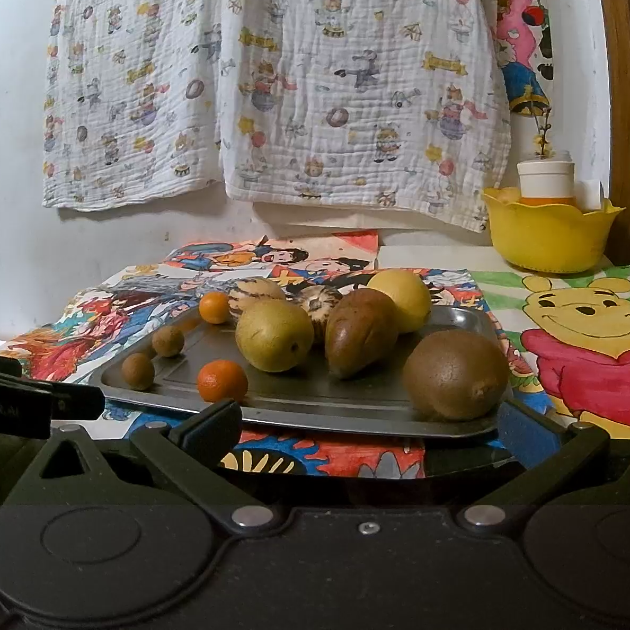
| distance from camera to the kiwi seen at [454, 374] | 19.9 centimetres |
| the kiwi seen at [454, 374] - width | 6.1 centimetres |
